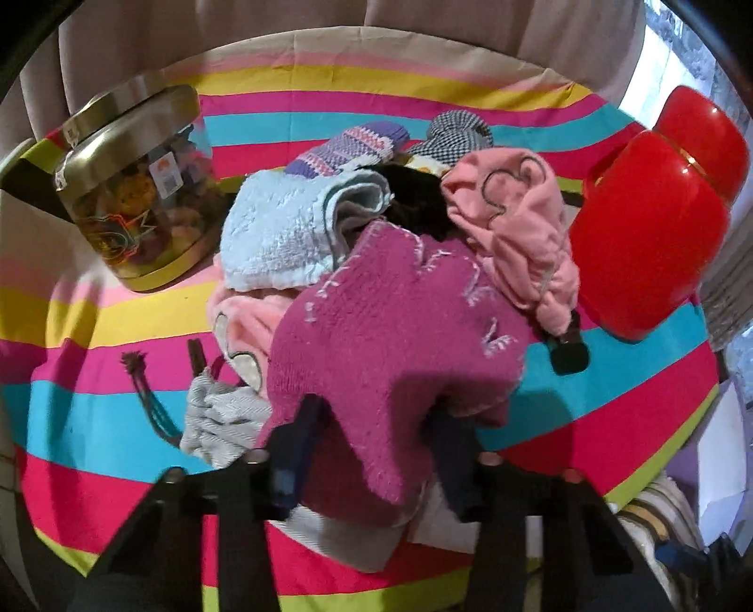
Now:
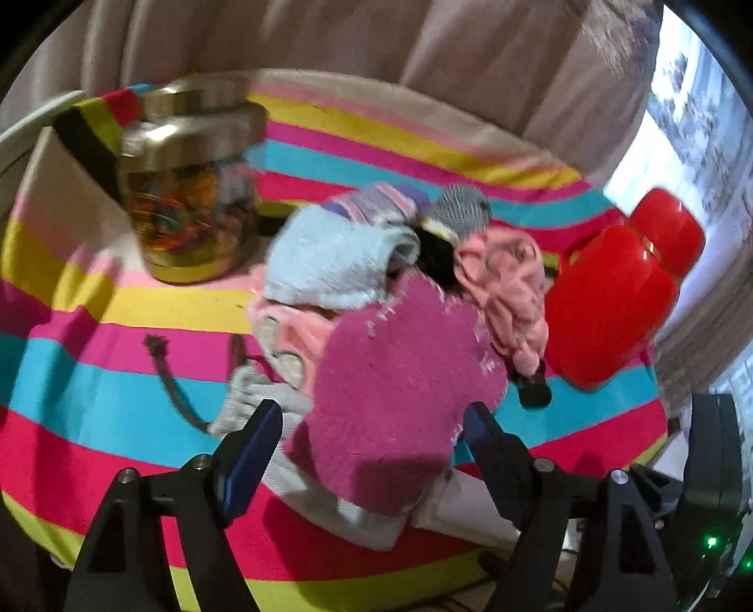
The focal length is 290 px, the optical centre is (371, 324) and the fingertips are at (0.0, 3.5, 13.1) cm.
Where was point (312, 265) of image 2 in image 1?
[256, 242]
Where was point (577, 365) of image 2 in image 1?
[618, 312]
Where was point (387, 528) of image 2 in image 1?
[373, 546]
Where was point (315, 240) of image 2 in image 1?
[263, 211]
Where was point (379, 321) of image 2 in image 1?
[320, 300]
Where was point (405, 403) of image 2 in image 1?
[373, 400]
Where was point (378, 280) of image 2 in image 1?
[329, 244]
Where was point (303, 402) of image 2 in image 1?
[260, 409]
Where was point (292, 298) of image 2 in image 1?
[246, 285]
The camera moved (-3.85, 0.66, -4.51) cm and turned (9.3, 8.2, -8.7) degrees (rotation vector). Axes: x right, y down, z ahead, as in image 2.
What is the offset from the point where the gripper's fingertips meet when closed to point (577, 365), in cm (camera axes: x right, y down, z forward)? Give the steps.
Match in image 1: (618, 312)
Lens distortion: too large to triangulate
Depth ~ 24.2 cm
Right of the camera ~ 21.2 cm
Down from the camera ~ 4.2 cm
Offset = (right, down, depth) - fingertips = (21.2, 4.2, 24.2) - (0.0, 3.5, 13.1) = (21.2, 0.7, 11.1) cm
Would closing now pinch that exact spot? no
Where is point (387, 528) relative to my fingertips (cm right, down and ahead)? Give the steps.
Match in image 1: (373, 546)
Lens distortion: too large to triangulate
Depth ~ 13.5 cm
Right of the camera ~ 0.9 cm
Down from the camera ~ 11.6 cm
Offset = (right, down, depth) - fingertips = (0.9, 11.6, 13.5) - (0.0, 3.5, 13.1) = (0.9, 8.1, 0.4) cm
Would closing now pinch that exact spot? no
